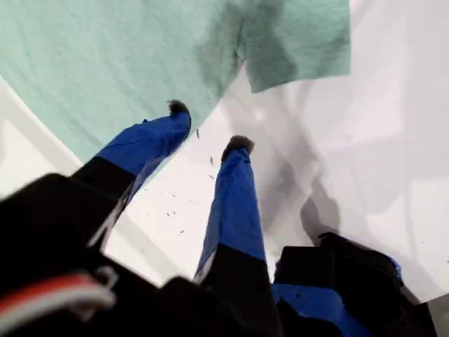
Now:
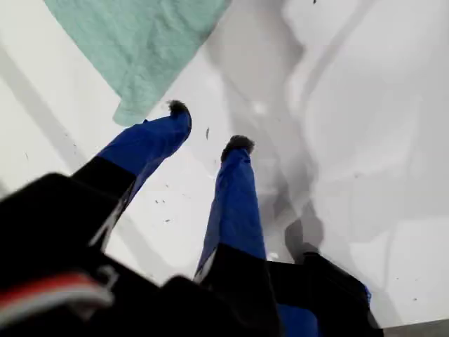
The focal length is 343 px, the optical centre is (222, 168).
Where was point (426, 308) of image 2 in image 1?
out of view
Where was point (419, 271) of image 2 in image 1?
[444, 228]
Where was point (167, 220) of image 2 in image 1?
[181, 232]
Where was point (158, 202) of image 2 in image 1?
[170, 214]
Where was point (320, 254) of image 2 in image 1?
[337, 233]
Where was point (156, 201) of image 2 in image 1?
[168, 214]
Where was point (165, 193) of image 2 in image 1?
[175, 203]
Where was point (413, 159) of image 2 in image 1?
[403, 106]
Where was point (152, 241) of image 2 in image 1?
[172, 256]
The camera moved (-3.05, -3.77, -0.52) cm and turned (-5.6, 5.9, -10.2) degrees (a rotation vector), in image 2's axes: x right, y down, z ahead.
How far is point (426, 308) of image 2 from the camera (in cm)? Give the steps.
Match in image 1: out of view, so can't triangulate
Estimated depth ≈ 28.3 cm
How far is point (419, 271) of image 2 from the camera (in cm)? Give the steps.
Match in image 1: (444, 228)
Lens distortion: small
With the camera's turn undone = (444, 228) rotated by (5.6, -5.9, 10.2) degrees = (384, 224)
Parallax in y = 224 - 271 = -47 px
Pixels from centre = 224 - 168 = 56 px
Depth = (focal length * move down - pixels from centre * move ahead) / parallax = (343 * (-3.77) - 56 * (-0.52)) / (-47) = (-1293.11 - (-29.12)) / (-47) = -1263.99 / (-47) = 26.9 cm
